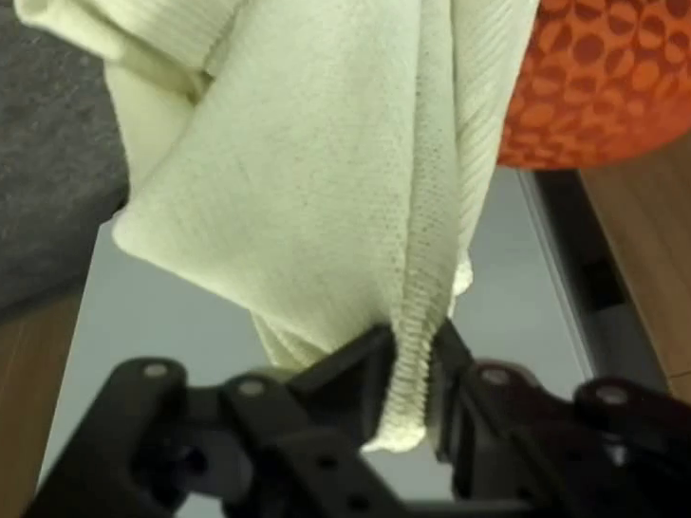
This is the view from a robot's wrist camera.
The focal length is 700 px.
- Is the spot at pixel (674,377) nearer the camera than the spot at pixel (485,440) is?
- no
- Out of the spot at pixel (632,302) and the spot at pixel (307,459), which is closer in?
- the spot at pixel (307,459)
- Report the depth value at the spot at pixel (215,131).
- 15.4 cm
- How much farther into the scene does the spot at pixel (181,297) lie than the spot at pixel (438,118)?
- 101.0 cm
